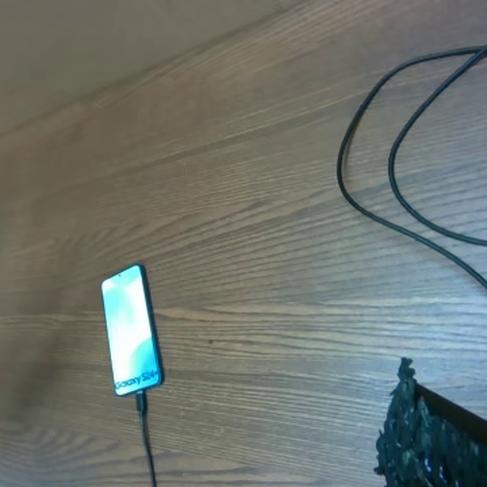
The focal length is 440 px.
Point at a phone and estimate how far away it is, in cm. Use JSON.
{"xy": [135, 363], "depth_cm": 54.7}
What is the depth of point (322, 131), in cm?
48.7
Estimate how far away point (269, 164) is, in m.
0.52
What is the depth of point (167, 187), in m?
0.60
